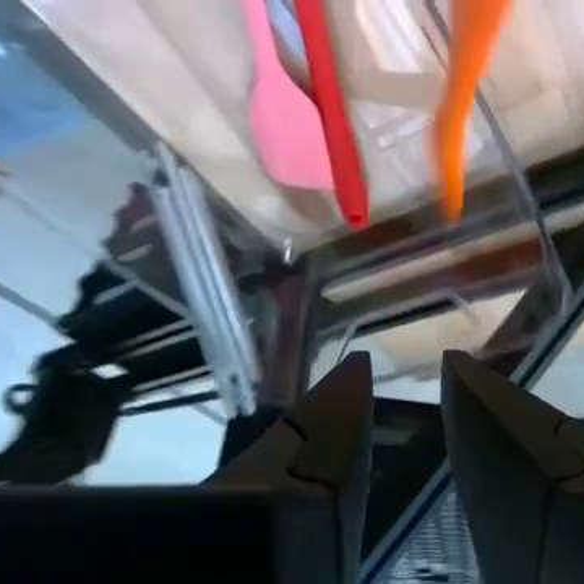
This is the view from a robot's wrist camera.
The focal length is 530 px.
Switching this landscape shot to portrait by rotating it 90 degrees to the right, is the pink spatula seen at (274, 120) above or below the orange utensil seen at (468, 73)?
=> above
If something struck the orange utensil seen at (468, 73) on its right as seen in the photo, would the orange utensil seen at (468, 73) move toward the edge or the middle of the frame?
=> the middle
